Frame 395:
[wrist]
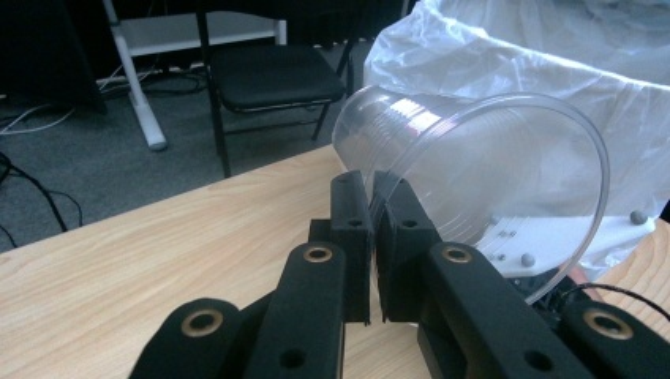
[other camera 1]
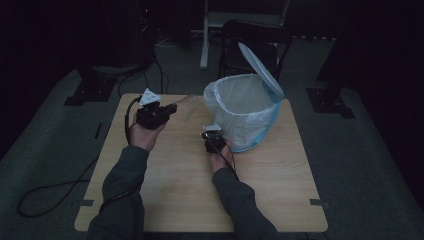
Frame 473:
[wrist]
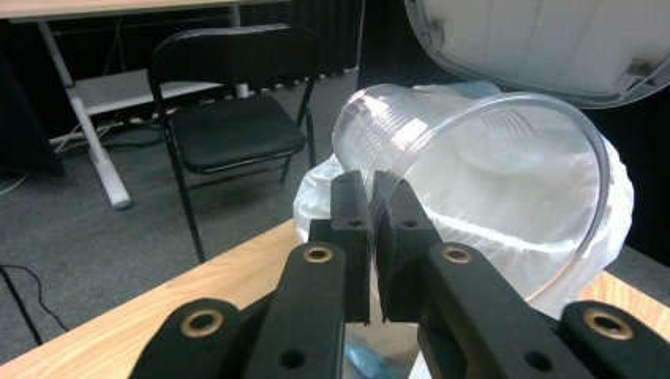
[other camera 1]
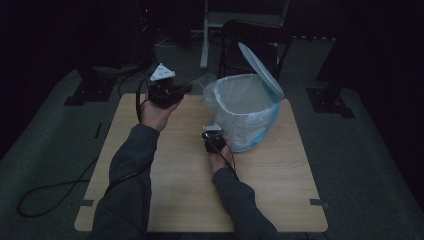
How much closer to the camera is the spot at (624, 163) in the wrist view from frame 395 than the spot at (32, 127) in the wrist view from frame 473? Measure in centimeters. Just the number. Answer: 102.3
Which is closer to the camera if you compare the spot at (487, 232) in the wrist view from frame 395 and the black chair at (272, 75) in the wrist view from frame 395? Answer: spot at (487, 232) in the wrist view from frame 395
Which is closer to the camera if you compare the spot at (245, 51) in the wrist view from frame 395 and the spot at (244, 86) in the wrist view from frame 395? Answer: spot at (244, 86) in the wrist view from frame 395
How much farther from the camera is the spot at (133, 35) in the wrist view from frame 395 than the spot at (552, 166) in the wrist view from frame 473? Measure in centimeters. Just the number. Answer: 129.5
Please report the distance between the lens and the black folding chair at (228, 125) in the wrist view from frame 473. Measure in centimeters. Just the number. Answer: 109.3
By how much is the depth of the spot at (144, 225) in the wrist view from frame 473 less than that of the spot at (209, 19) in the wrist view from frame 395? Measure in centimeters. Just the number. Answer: 27.8
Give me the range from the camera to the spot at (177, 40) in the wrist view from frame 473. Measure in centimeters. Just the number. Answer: 70.2
